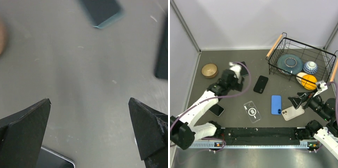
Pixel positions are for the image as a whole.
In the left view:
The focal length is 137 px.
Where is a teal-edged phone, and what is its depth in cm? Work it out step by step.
Pixel: (102, 12)
Edge pixels: (86, 14), (122, 14)
Apparent size = 122 - 86 = 36 px
Physical size ≈ 7.9 cm
Depth = focal length × physical size / apparent size = 137 × 7.9 / 36 = 30.1 cm
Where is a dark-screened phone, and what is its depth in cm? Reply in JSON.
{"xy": [56, 160], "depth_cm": 30.5}
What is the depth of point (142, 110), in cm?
11.1
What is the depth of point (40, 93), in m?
0.314
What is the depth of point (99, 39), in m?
0.303
